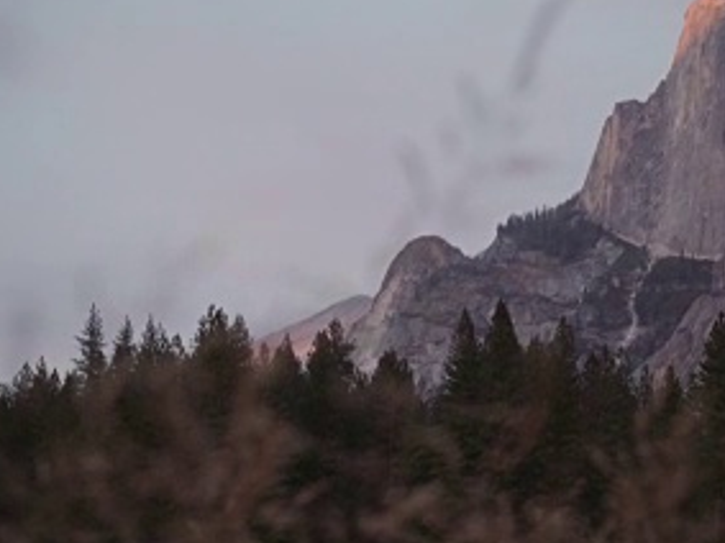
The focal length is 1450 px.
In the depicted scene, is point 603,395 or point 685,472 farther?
point 603,395

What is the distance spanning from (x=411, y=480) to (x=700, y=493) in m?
2.12

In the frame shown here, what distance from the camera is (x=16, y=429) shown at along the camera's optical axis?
26019 mm

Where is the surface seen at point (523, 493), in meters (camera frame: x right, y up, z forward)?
(0.93, -1.28, 8.33)

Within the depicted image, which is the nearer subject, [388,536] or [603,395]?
[388,536]

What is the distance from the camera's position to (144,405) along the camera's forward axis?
677cm

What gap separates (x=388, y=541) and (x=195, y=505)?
3.10 feet

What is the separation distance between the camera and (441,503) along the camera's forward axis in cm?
626

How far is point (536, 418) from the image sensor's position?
21.8ft

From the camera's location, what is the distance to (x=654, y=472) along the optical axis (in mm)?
5971

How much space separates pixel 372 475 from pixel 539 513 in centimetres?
528

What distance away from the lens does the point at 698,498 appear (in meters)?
8.19

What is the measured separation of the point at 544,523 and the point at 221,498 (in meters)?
1.39

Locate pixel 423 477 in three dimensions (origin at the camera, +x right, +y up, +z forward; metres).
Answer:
(0.34, -1.12, 7.87)

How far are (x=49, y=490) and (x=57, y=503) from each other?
80 mm

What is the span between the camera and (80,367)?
48322mm

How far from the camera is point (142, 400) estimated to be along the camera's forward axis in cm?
698

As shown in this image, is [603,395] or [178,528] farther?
[603,395]

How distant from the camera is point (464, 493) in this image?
6505mm

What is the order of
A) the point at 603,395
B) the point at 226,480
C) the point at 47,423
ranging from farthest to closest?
the point at 603,395 → the point at 47,423 → the point at 226,480

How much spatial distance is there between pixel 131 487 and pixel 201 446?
383 mm

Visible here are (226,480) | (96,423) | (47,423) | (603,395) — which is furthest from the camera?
(603,395)

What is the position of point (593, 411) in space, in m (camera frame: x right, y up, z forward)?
(8.53, -5.17, 53.16)
